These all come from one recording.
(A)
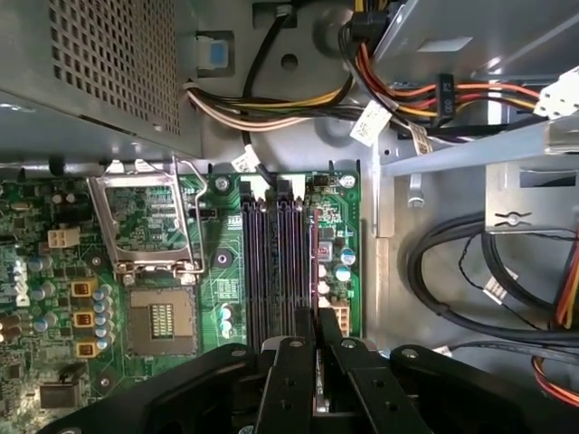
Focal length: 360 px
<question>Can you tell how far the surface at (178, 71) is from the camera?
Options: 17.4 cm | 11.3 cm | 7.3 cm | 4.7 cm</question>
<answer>17.4 cm</answer>
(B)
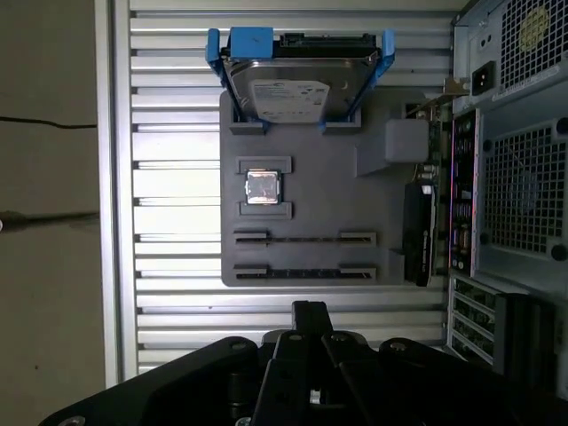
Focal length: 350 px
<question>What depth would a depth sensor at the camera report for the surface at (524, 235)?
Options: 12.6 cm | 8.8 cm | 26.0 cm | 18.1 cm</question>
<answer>26.0 cm</answer>
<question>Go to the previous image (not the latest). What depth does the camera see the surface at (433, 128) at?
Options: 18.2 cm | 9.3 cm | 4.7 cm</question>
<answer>18.2 cm</answer>
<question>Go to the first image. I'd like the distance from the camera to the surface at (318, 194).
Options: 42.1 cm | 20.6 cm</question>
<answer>20.6 cm</answer>
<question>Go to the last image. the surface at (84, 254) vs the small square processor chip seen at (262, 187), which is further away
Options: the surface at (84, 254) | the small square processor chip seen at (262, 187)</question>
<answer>the surface at (84, 254)</answer>
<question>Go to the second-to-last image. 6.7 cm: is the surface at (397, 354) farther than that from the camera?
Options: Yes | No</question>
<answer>Yes</answer>
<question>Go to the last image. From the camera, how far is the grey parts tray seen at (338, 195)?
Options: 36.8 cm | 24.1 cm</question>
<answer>36.8 cm</answer>
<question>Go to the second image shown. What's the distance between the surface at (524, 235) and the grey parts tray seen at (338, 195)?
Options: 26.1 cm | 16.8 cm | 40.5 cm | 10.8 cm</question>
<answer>16.8 cm</answer>
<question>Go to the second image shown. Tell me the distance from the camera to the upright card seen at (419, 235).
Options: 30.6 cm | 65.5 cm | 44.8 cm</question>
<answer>30.6 cm</answer>
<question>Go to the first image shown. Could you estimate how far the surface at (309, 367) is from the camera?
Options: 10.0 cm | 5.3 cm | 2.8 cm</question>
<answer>10.0 cm</answer>
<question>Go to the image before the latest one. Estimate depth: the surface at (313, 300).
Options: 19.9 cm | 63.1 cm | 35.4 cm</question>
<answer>19.9 cm</answer>
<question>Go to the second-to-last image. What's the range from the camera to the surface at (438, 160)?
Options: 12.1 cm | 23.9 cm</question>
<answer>12.1 cm</answer>
